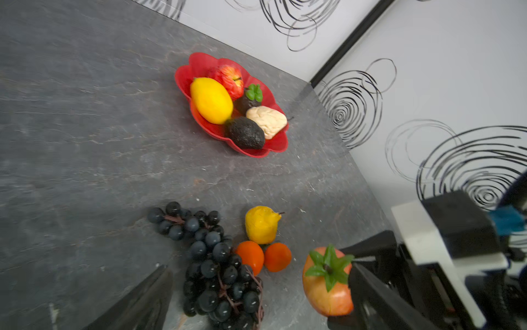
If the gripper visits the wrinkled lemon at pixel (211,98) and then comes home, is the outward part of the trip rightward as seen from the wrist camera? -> no
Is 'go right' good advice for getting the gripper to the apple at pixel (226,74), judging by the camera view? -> no
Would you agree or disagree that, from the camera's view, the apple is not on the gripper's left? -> disagree
